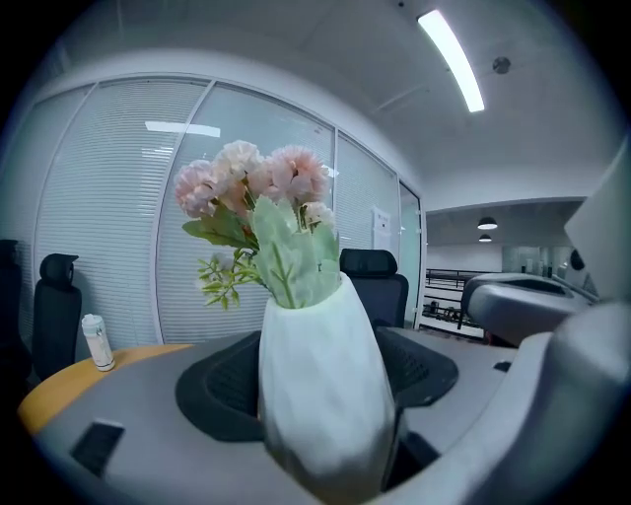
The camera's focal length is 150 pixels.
From the look of it, the spot at (x=407, y=191) is 1.97 m from the camera.
The spot at (x=398, y=127) lies at roughly 1.79 m from the camera.
From the spot at (x=384, y=210) to the spot at (x=332, y=179) it is 0.73 m.
The z-distance from the camera to the spot at (x=384, y=210) is 1.49 m.
In this image, the depth of the spot at (x=332, y=179) is roughly 1.10 m.
From the viewpoint of this photo, the spot at (x=359, y=186) is 1.28 m away.
The distance between the lens and the spot at (x=372, y=147) is 1.41 m.
The spot at (x=189, y=283) has a depth from the camera of 0.61 m.
